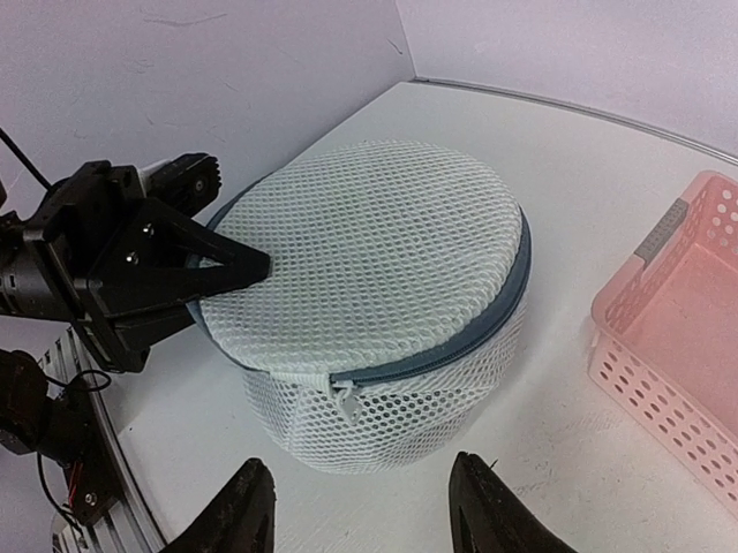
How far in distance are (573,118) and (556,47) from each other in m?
0.119

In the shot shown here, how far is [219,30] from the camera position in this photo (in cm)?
44.8

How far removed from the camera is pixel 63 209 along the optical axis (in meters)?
0.141

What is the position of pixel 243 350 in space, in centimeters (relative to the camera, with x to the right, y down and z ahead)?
(-4.5, 2.8, 14.5)

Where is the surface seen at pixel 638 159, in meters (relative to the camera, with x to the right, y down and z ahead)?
(0.332, -0.141, 0.381)

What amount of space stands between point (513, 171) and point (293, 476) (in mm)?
395

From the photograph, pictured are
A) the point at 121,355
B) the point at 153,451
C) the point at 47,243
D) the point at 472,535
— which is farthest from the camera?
the point at 153,451

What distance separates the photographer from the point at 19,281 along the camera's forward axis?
15.0 centimetres

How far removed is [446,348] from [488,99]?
21.48 inches

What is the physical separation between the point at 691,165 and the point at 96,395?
77.5 cm

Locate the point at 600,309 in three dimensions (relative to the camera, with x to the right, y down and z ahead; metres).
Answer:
(0.144, 0.019, 0.209)

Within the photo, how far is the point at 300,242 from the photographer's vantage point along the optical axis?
0.185 m

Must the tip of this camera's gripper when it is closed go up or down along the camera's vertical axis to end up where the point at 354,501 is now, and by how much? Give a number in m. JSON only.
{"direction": "down", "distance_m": 0.113}

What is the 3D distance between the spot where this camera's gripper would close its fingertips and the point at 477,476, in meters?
0.030

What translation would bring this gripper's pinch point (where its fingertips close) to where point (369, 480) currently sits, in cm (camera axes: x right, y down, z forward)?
(0.5, 9.9, 17.2)

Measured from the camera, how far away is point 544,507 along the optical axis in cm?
21.5

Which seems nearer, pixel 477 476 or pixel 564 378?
pixel 477 476

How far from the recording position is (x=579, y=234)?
34.5 centimetres

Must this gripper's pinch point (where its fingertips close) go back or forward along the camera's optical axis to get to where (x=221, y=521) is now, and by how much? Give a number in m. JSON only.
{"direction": "back", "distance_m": 0.030}

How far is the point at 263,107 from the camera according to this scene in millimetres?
547

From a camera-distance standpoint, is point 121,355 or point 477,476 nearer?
point 477,476

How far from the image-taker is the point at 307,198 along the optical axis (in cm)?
20.5

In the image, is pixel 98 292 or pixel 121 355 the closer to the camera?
pixel 98 292

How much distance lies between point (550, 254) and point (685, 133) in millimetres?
334

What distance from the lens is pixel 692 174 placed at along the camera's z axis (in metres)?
0.340

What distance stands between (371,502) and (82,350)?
441 mm

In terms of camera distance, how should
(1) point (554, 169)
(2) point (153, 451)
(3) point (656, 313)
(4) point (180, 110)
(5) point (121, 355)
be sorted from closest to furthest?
(5) point (121, 355), (3) point (656, 313), (2) point (153, 451), (1) point (554, 169), (4) point (180, 110)
